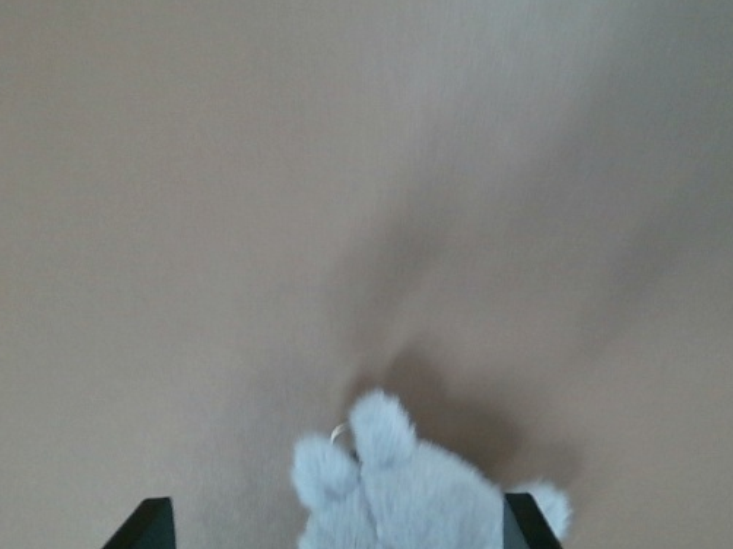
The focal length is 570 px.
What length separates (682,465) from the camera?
0.222 m

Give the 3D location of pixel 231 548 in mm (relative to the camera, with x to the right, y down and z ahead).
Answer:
(-61, 123, 248)

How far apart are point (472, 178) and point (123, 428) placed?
18.7 cm

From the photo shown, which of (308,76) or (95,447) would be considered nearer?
(308,76)

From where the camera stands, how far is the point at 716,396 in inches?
8.61

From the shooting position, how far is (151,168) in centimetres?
24.2

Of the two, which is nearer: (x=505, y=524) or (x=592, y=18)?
(x=505, y=524)

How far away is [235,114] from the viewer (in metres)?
0.236

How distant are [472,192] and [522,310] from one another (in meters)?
0.051

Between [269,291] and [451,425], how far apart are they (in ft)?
0.310

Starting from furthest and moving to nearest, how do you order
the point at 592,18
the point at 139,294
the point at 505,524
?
the point at 139,294
the point at 592,18
the point at 505,524

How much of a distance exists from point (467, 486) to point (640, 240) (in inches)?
4.56

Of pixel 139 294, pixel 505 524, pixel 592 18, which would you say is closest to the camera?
pixel 505 524

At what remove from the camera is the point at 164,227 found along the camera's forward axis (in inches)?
9.57

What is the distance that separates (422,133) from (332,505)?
145 millimetres

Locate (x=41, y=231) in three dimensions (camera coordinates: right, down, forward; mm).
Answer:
(-143, -19, 250)

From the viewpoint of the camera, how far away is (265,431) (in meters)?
0.242

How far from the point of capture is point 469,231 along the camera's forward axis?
0.227 meters

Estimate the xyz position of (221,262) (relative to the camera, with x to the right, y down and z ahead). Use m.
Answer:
(-0.061, -0.005, 0.241)

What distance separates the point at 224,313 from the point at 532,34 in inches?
6.56

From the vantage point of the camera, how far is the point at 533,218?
0.733 feet

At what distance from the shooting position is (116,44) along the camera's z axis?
9.48 inches
